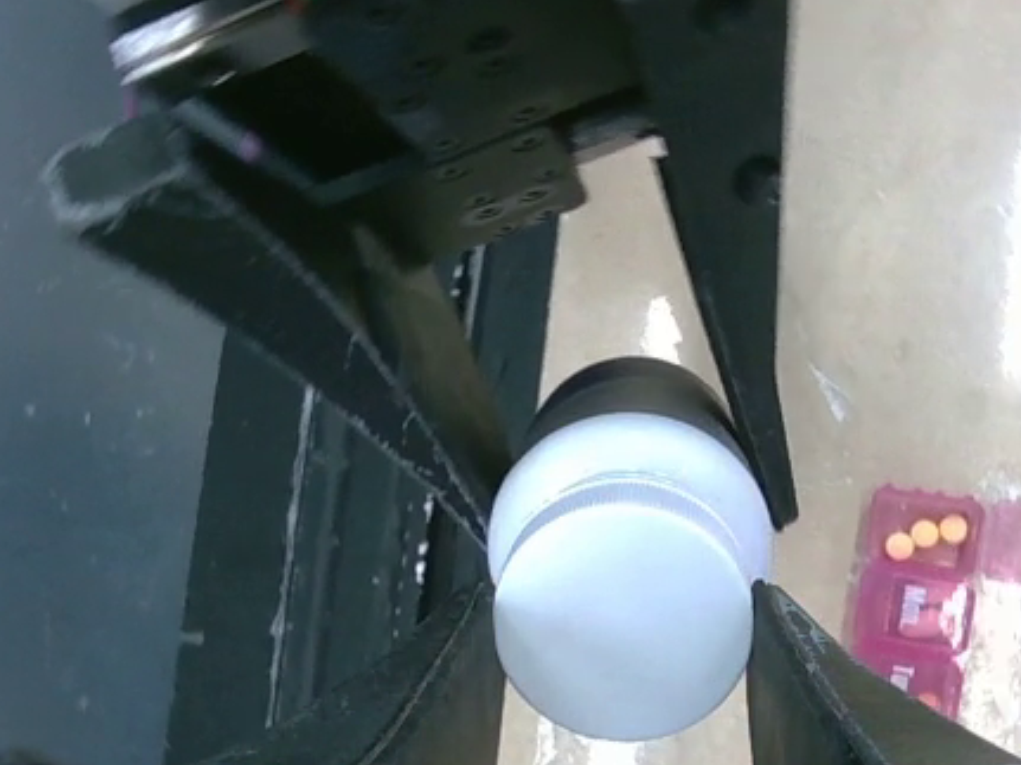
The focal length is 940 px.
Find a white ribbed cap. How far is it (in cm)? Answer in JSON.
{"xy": [628, 524], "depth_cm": 13.3}
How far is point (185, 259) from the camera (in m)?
0.130
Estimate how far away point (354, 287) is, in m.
0.154
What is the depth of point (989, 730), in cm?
33.8
